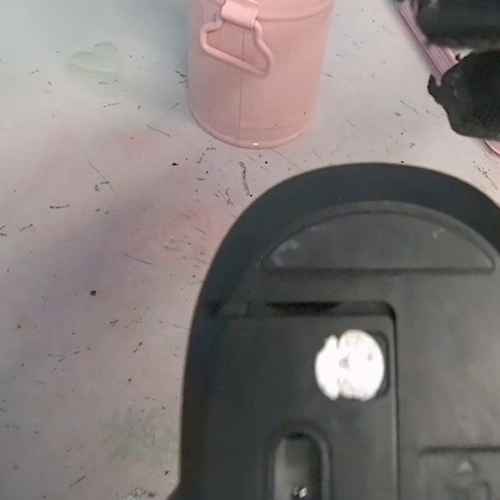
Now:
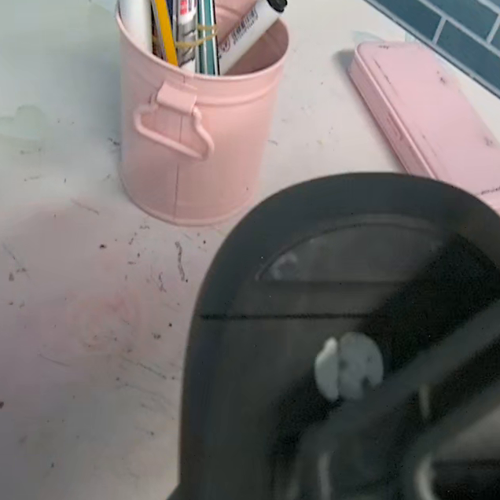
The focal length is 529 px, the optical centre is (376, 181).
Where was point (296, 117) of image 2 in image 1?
[350, 52]
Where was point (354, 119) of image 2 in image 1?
[405, 54]
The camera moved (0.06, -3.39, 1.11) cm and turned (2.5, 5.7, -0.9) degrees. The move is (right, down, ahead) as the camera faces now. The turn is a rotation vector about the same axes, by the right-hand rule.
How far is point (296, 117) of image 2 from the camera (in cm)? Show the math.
In image 1: (350, 52)
Lens distortion: small, but non-square pixels can throw off triangulation
Depth by eye ~ 43.9 cm
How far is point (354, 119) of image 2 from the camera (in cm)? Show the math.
In image 1: (405, 54)
Lens distortion: small, but non-square pixels can throw off triangulation
Depth by eye ~ 46.3 cm
